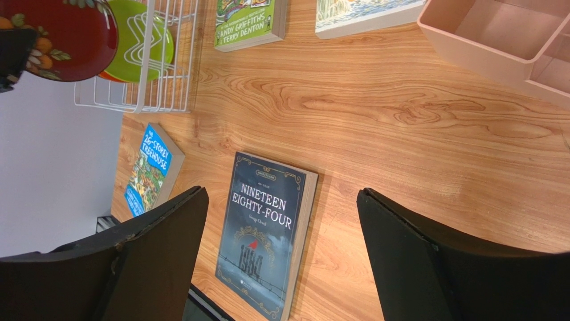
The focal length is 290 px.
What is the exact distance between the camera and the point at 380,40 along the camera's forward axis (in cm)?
32.6

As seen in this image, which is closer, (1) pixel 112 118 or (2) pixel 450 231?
(2) pixel 450 231

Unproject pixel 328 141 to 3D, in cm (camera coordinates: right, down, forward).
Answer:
(6.0, -2.3, 36.4)

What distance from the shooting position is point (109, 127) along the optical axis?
77.7 cm

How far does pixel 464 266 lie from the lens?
0.198 ft

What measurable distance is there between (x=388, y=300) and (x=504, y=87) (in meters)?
0.247

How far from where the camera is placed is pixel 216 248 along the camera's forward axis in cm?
49.5

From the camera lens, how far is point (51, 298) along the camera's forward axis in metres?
0.056

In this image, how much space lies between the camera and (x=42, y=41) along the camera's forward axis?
40.1 centimetres

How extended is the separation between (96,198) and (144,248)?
33.44 inches

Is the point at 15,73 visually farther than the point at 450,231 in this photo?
Yes

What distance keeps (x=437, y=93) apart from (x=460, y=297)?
272 millimetres

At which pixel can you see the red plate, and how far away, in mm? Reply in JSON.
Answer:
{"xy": [67, 34], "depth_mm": 418}

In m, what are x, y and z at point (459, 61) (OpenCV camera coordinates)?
(0.161, -0.088, 0.256)

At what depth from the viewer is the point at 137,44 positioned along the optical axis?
0.542 meters

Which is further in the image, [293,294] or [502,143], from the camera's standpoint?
[293,294]

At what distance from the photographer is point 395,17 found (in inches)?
11.83

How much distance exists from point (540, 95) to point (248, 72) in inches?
14.04
